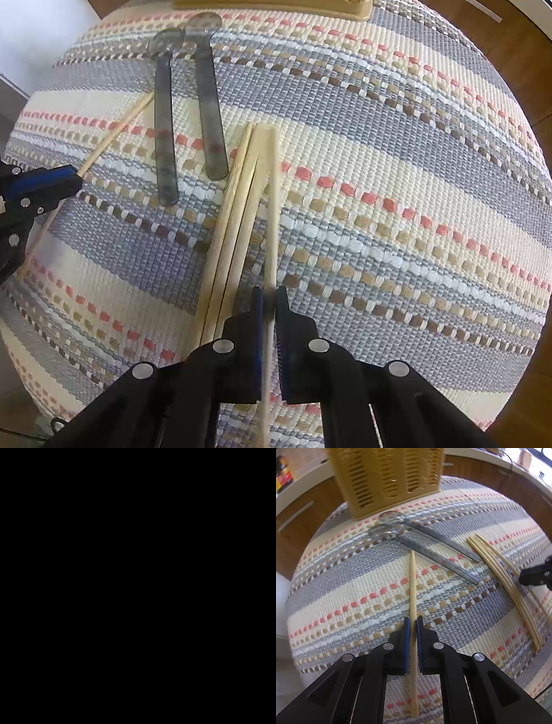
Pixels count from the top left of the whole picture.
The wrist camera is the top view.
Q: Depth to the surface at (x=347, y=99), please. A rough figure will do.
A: Roughly 128 mm.
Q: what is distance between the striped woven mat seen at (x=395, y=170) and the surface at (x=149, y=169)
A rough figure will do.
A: Roughly 131 mm.
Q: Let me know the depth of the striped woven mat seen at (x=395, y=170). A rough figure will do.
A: Roughly 121 mm.
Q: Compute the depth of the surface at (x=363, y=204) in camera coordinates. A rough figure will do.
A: Roughly 119 mm.
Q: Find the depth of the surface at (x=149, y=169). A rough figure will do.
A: Roughly 128 mm.
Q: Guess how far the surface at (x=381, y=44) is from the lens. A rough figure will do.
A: Roughly 134 mm.
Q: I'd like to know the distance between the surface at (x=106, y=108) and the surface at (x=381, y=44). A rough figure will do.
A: Roughly 195 mm.
